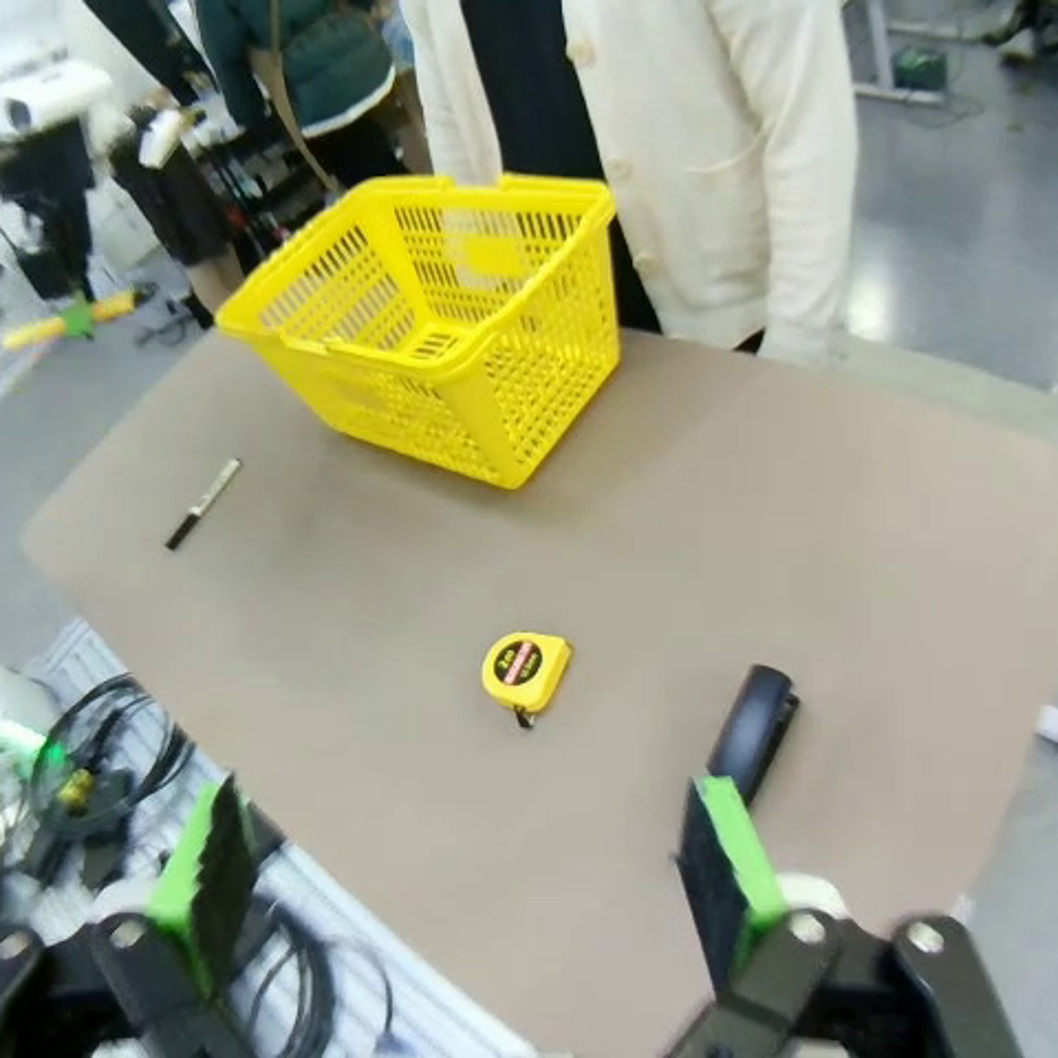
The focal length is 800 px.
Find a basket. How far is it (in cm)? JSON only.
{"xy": [435, 309], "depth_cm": 89.2}
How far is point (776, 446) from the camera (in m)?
0.632
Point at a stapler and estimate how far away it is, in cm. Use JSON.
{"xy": [754, 728], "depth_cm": 45.3}
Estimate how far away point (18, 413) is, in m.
3.677
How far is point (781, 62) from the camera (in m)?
0.504
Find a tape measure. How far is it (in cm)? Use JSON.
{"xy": [523, 666], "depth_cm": 58.5}
